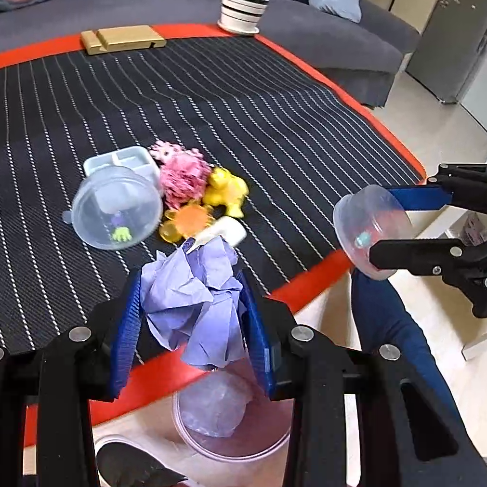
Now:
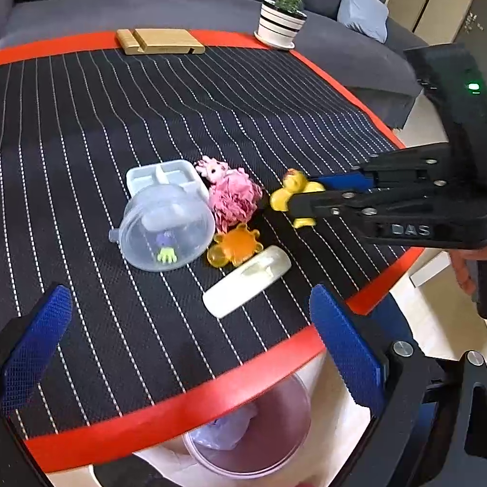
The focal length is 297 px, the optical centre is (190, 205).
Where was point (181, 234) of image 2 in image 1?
[135, 214]
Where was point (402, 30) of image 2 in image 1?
[377, 9]
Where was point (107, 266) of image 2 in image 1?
[69, 250]
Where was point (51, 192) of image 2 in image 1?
[19, 188]
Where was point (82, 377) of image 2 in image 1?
hidden
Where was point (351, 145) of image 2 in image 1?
[316, 121]
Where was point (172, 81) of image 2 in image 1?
[132, 75]
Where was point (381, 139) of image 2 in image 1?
[350, 114]
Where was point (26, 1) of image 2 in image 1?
out of view
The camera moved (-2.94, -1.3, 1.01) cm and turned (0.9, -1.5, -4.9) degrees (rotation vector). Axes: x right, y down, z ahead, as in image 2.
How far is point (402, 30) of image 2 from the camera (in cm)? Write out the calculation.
Match in image 1: (377, 9)
Lens distortion: too large to triangulate
Depth ≈ 123.7 cm
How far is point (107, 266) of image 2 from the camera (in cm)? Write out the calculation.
Match in image 1: (69, 250)
Lens distortion: too large to triangulate
Depth ≈ 19.2 cm
